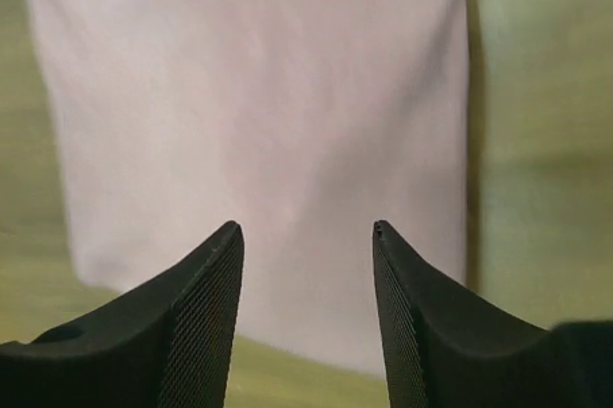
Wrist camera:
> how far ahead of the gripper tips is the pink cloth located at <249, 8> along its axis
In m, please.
0.125 meters
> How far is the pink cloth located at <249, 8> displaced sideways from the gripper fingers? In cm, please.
2.8 centimeters left
